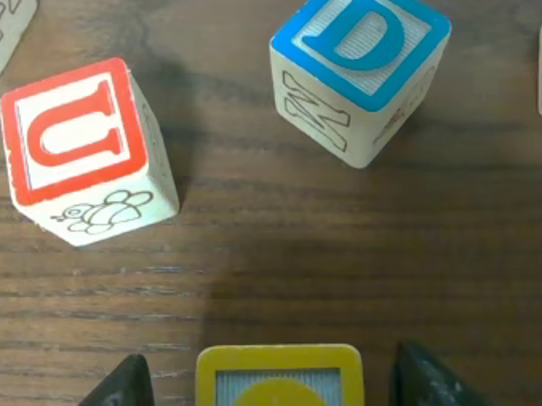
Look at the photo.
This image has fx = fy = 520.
Pixel (111, 183) is at a depth of 10.7cm.
Pixel (357, 21) has a depth from the camera of 11.6cm.
Straight-line distance, pixel (526, 155) to pixel (151, 21): 11.3cm.
Seen from the camera, pixel (480, 120) lies at a depth of 13.8cm.
Seen from the camera, of pixel (151, 21) and pixel (112, 344) the further one is pixel (151, 21).
